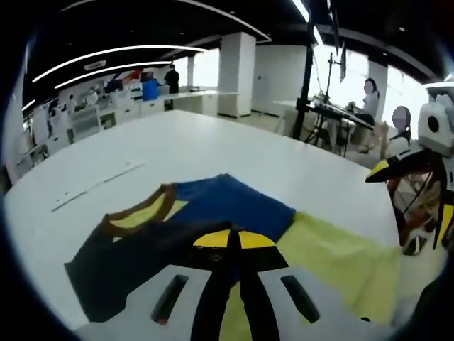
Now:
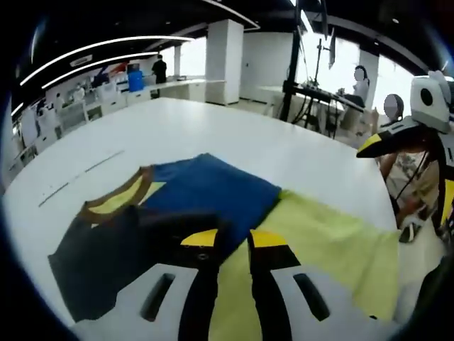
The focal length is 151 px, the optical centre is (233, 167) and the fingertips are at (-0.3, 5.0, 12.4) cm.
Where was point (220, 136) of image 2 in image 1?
[236, 156]
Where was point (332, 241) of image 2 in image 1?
[337, 258]
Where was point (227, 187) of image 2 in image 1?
[245, 207]
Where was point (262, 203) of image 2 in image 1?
[277, 223]
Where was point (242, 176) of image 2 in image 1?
[259, 198]
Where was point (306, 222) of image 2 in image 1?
[316, 241]
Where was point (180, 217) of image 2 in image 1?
[200, 230]
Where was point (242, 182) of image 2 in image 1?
[259, 203]
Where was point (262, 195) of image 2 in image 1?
[277, 215]
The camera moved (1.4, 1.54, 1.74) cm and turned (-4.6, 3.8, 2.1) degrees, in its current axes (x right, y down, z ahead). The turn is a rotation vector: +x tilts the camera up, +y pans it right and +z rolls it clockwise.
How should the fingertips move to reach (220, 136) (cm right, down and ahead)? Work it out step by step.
In image 1: (236, 156)
Lens distortion: small
Without the rotation = (236, 156) rotated by (4.6, -3.8, -2.1) degrees = (225, 144)
Parallax in y = 144 - 136 = 8 px, too small to triangulate
Depth by eye ~ 34.3 cm
Right of the camera = (x - centre x) * depth / focal length = (220 - 233) * 34.3 / 151 = -3.0 cm
Down from the camera = (y - centre y) * depth / focal length = (136 - 167) * 34.3 / 151 = -7.0 cm
From the fingertips = (right, down, depth) - fingertips = (-3.0, -7.0, 34.3) - (-0.3, 5.0, 12.4) = (-2.7, -12.0, 21.9) cm
Between the fingers? no
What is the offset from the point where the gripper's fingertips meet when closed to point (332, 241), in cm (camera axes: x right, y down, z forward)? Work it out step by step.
In image 1: (337, 258)
Lens distortion: too large to triangulate
Depth by eye ~ 13.3 cm
Right of the camera ~ 11.7 cm
Down from the camera ~ 8.7 cm
From the fingertips = (right, down, depth) - fingertips = (11.7, 8.7, 13.3) - (-0.3, 5.0, 12.4) = (12.0, 3.7, 0.9) cm
Between the fingers? no
